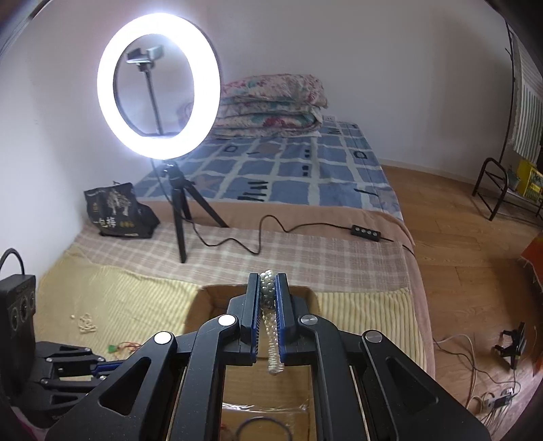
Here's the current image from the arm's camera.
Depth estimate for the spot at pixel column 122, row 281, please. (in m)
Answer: About 0.371 m
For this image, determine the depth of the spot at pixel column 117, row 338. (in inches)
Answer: About 10.6 in
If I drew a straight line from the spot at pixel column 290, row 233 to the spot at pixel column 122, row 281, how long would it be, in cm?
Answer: About 39.3 cm
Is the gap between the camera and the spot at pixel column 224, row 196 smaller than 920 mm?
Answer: Yes
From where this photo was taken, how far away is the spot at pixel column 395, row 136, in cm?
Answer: About 122.6 cm
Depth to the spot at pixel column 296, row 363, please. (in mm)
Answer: About 67 mm
